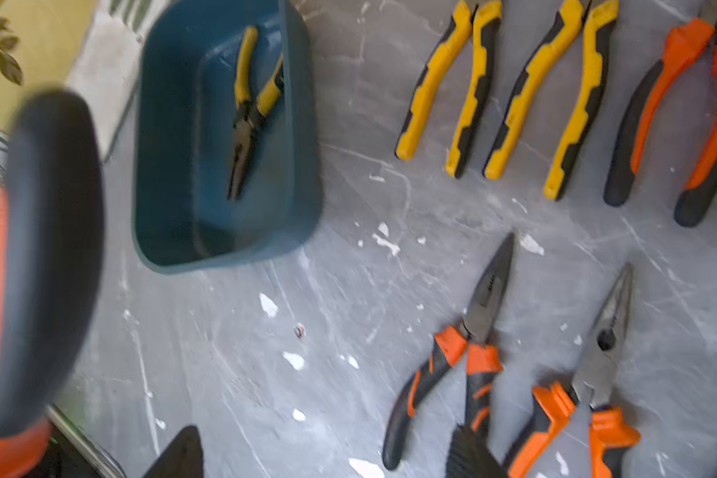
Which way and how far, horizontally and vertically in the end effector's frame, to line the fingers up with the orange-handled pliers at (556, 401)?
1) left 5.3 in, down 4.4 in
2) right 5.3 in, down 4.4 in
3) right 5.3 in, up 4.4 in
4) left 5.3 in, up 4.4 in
2

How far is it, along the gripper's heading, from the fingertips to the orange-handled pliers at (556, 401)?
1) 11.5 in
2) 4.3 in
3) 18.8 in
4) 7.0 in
2

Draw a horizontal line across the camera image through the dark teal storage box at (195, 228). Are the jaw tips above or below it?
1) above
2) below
2

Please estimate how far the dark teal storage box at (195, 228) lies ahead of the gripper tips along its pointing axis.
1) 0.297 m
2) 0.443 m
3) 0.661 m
1

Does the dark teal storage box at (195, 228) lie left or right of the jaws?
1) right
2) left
2

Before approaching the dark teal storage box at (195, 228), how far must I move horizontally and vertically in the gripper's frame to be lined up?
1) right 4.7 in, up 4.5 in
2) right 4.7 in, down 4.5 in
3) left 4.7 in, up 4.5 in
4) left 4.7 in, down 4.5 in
4

